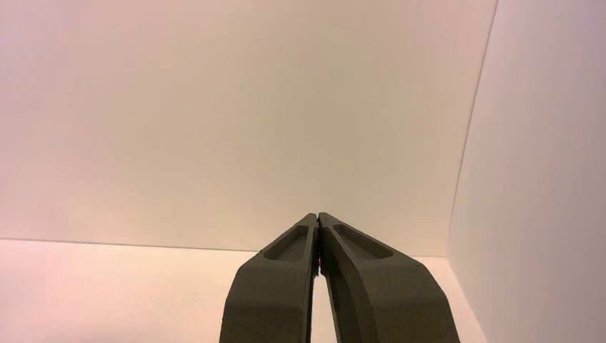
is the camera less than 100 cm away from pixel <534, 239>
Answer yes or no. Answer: yes
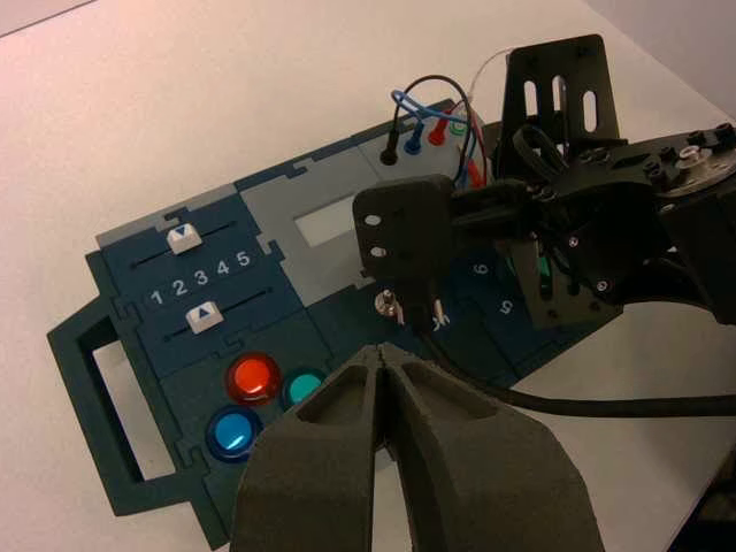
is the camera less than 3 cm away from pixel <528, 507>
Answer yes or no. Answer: no
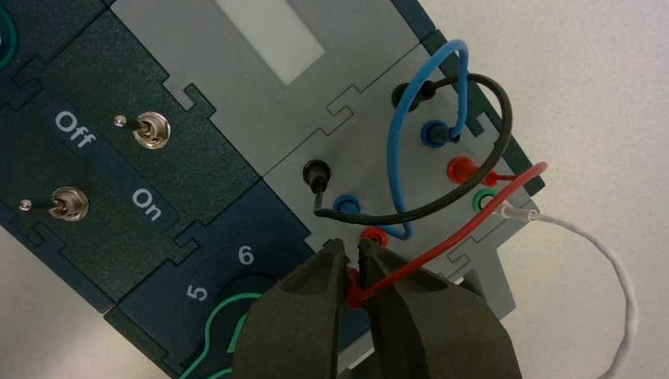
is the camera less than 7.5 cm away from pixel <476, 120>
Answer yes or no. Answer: no
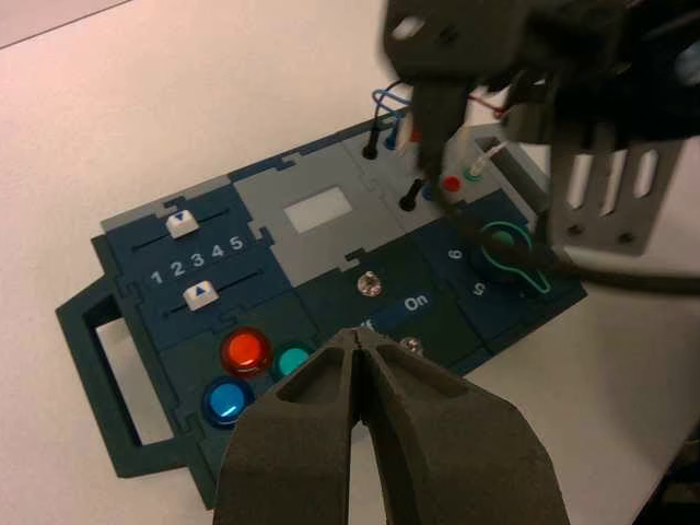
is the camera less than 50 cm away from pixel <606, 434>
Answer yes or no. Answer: yes
